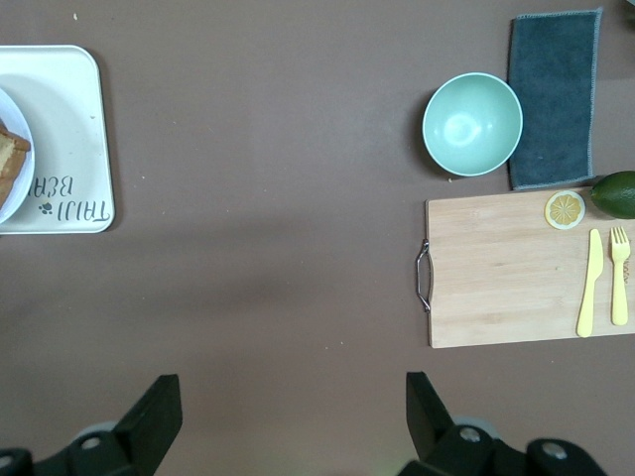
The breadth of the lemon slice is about 5.9 cm.
